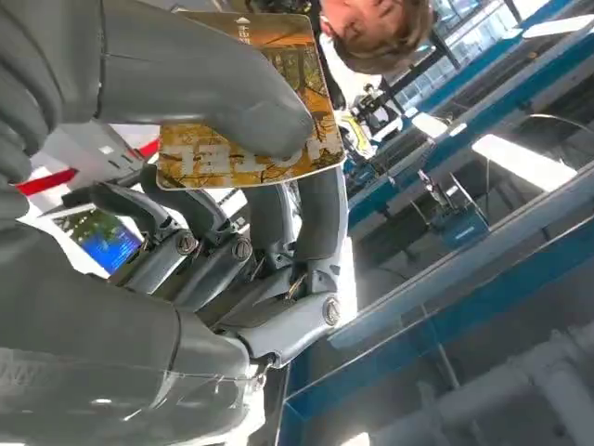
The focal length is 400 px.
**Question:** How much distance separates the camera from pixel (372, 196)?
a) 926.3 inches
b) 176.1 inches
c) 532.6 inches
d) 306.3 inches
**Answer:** b

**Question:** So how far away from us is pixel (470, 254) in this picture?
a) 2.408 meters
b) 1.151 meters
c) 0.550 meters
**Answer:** a

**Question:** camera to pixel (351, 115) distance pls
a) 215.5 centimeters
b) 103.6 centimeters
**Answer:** a

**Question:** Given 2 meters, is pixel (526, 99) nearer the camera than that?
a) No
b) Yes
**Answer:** a

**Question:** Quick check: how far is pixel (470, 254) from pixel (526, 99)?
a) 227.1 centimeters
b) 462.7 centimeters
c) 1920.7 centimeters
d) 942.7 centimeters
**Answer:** a

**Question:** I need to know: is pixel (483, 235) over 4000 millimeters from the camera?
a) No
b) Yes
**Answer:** a

